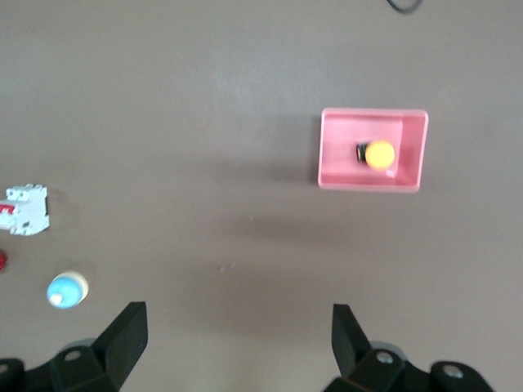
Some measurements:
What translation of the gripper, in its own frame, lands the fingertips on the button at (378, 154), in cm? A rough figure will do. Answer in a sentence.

The hand-frame displacement from the fingertips to the button at (378, 154) is 17cm right, 9cm up and 28cm forward.

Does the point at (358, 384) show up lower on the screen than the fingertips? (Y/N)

Y.

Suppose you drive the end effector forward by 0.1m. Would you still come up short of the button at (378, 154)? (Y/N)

Y

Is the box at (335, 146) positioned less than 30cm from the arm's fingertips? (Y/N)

N

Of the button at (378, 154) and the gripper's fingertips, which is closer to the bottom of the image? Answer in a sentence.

The gripper's fingertips are nearer the bottom of the image than the button at (378, 154).

